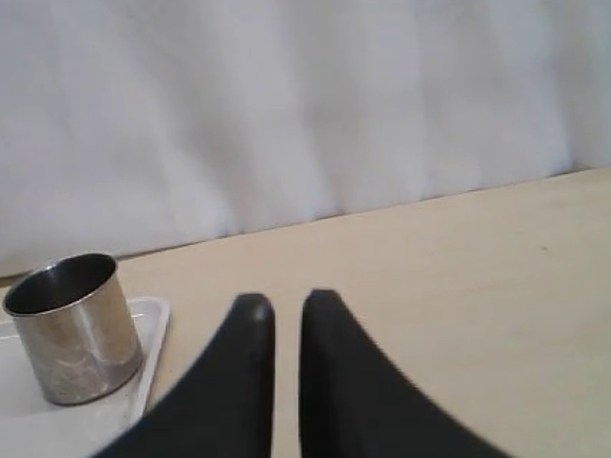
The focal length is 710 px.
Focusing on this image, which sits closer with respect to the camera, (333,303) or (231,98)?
(333,303)

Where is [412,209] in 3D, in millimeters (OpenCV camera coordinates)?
(108, -20, 725)

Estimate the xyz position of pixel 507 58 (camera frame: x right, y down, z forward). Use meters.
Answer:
(0.194, -0.165, 0.689)

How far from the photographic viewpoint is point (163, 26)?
0.63 metres

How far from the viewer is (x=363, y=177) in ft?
2.38

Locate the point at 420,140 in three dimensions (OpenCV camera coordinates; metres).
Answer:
(0.114, -0.089, 0.715)

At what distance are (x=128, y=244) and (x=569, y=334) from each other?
1.396 ft

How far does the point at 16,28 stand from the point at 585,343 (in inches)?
20.70

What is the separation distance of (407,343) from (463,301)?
0.07 m

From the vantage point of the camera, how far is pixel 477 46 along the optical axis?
68.0cm

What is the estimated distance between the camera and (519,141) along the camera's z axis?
0.73 metres

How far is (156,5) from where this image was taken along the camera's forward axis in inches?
24.53

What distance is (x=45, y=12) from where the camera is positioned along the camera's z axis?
0.61m

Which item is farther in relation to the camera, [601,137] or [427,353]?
[601,137]

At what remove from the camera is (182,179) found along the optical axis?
700 mm

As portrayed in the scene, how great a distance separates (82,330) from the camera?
0.50 meters

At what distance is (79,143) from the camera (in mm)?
669

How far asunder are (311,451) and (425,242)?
56.8cm

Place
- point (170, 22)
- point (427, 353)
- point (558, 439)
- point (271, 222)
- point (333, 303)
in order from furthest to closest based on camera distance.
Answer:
point (271, 222), point (170, 22), point (427, 353), point (558, 439), point (333, 303)

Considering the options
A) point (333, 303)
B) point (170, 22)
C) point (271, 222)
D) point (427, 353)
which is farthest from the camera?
point (271, 222)

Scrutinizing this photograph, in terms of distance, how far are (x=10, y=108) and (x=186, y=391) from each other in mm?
633

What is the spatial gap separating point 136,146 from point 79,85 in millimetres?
77
